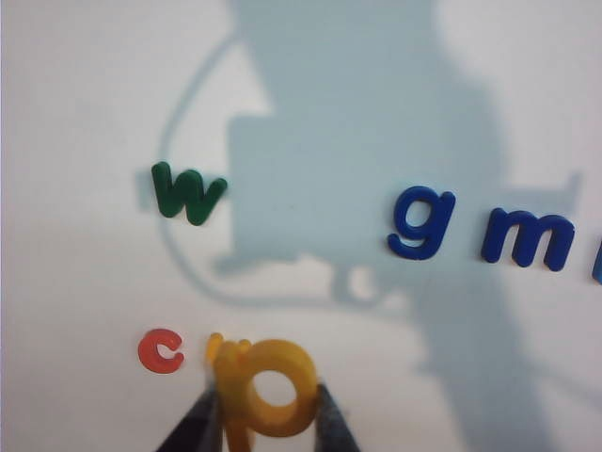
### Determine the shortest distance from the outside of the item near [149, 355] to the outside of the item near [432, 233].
around 0.115 meters

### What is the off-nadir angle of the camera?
around 21°

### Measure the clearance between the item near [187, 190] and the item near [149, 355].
around 0.063 meters

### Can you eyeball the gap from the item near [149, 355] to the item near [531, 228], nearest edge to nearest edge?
around 0.150 meters

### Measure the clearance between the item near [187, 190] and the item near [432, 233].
around 0.073 meters

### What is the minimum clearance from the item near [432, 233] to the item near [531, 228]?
around 0.016 meters

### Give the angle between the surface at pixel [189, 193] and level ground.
around 3°

